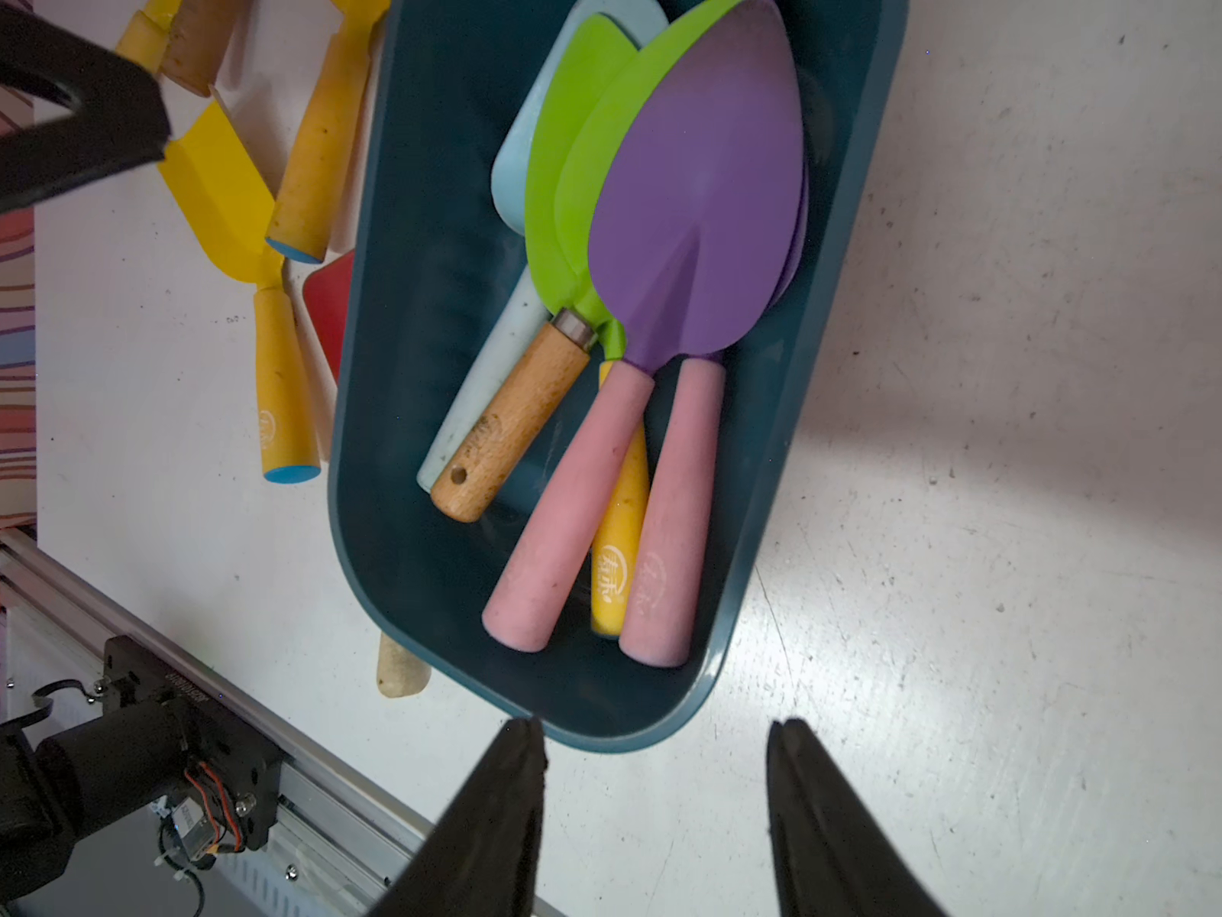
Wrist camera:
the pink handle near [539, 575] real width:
23 mm.
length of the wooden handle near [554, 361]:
81 mm.
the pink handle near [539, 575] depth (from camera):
181 mm.
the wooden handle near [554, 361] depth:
197 mm.
